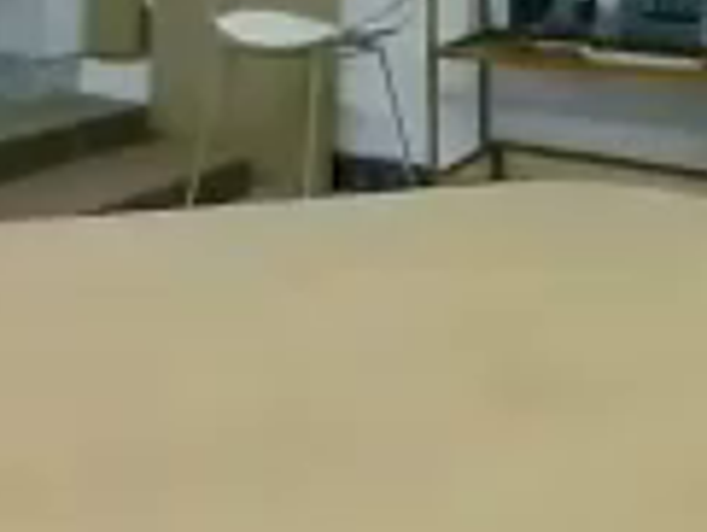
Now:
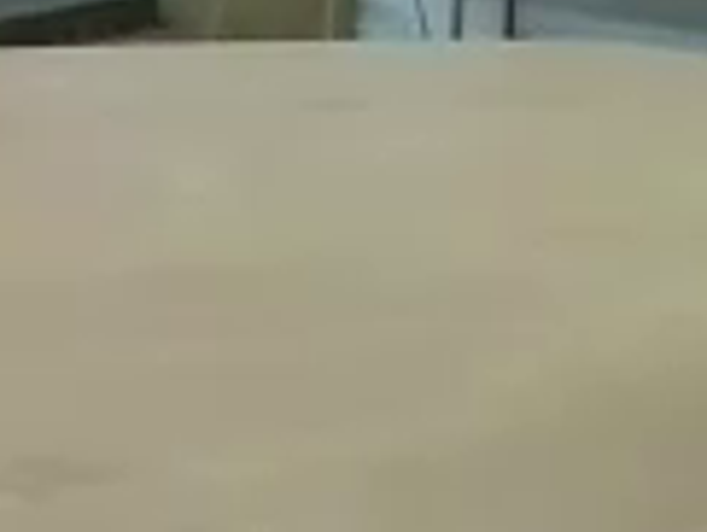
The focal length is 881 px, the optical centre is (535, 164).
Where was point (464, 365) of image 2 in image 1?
[412, 503]
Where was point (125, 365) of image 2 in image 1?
[165, 513]
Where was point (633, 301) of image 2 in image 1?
[546, 443]
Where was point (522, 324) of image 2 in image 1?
[458, 468]
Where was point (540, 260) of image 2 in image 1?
[476, 410]
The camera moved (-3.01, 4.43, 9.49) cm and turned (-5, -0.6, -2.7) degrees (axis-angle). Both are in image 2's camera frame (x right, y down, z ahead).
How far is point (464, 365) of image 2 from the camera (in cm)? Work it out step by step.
In image 1: (412, 503)
Lens distortion: too large to triangulate
Depth ≈ 25.6 cm
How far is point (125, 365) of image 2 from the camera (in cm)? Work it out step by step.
In image 1: (165, 513)
Lens distortion: too large to triangulate
Depth ≈ 23.7 cm
